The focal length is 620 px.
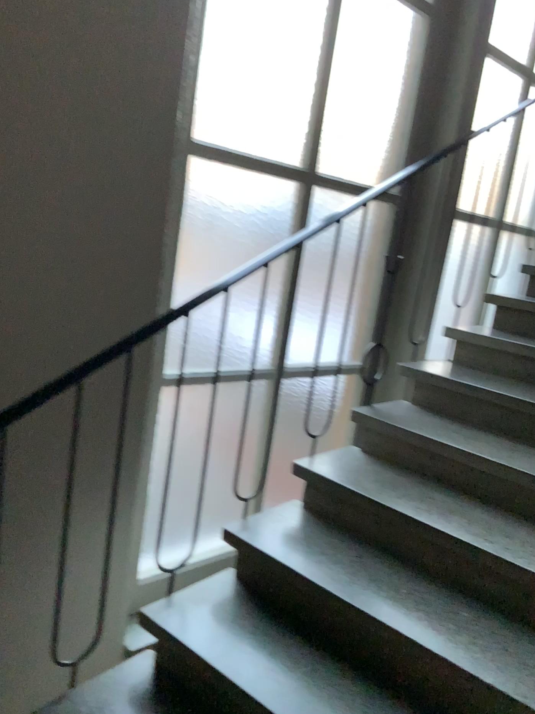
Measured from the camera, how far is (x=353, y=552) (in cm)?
192

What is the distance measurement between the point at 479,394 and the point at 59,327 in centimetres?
157

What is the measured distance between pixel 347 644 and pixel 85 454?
0.93 meters

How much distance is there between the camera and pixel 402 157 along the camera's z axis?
293 centimetres

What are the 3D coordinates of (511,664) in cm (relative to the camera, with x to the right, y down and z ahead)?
(59, 74, 150)

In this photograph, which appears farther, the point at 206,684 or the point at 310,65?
the point at 310,65

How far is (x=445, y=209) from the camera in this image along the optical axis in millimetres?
2903

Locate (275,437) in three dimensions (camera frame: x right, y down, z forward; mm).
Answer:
(37, 366, 2827)

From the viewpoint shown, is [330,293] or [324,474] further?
[330,293]

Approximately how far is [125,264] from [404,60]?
75.1 inches

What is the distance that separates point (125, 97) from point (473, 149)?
232 cm

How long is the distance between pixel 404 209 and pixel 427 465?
4.26 ft

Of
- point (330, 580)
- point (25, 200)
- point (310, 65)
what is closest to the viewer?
point (25, 200)

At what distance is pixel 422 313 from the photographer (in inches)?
116

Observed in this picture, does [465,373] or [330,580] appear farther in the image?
[465,373]

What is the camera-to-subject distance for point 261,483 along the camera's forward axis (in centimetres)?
283

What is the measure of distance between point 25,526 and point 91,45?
52.8 inches

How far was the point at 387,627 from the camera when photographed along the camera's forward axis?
62.3 inches

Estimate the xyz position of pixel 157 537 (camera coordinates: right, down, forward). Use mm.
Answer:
(-408, 671, 2304)

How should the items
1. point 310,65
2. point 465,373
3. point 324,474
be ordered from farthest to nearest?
point 465,373, point 310,65, point 324,474

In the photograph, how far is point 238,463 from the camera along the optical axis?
2737mm

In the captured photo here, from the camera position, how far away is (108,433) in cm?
194

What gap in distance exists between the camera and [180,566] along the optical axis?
7.23 feet
